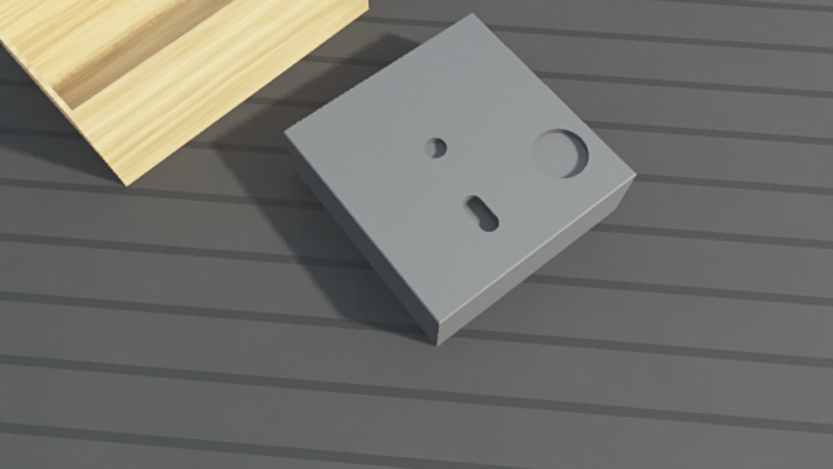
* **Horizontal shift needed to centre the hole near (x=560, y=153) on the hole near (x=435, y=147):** 0.046 m
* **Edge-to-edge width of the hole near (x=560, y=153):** 0.021 m
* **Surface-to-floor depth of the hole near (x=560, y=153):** 0.003 m
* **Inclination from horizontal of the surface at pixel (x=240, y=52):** 90 degrees
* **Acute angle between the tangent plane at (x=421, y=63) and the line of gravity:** 90 degrees
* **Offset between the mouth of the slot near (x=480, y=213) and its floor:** 0.006 m
